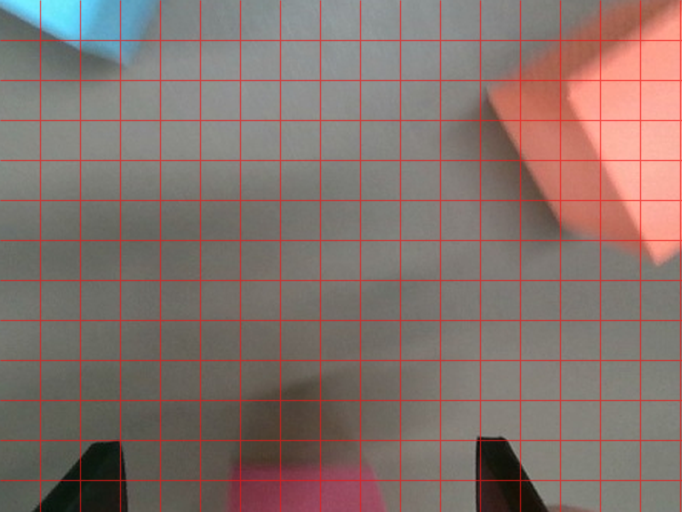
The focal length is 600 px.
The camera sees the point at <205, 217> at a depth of 215 mm.
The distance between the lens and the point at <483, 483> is 142 mm.
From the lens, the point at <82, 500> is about 126 mm away.
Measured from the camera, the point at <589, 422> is 262 mm away.
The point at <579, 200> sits 200 mm from the camera.
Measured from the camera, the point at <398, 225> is 227 mm away.
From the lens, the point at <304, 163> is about 216 mm away.
